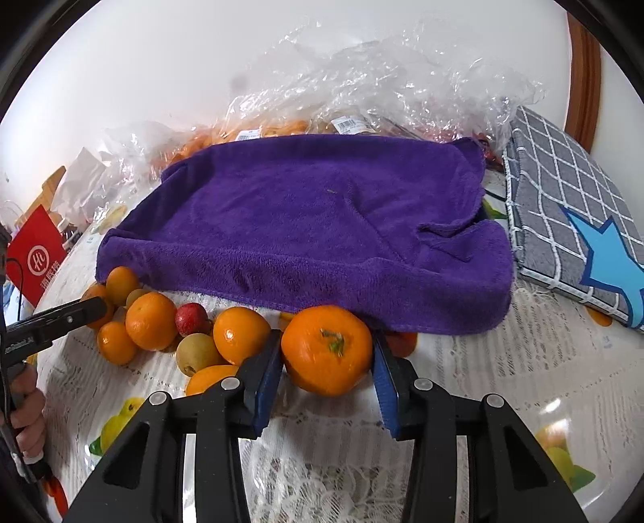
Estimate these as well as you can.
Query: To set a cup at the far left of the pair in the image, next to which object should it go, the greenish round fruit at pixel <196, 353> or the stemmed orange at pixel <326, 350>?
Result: the greenish round fruit
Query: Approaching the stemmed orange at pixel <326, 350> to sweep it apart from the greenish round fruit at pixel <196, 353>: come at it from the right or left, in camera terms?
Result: left
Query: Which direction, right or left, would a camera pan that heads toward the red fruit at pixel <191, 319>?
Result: left
